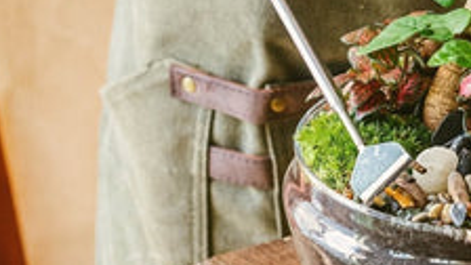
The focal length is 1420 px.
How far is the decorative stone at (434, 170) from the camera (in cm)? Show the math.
Edges: (434, 145), (434, 195)
True span ≈ 2.6 cm
Span in pixels = 195 − 145 = 50 px
Depth = focal length × true span ÷ span in pixels = 1420 × 2.6 ÷ 50 = 73.8 cm
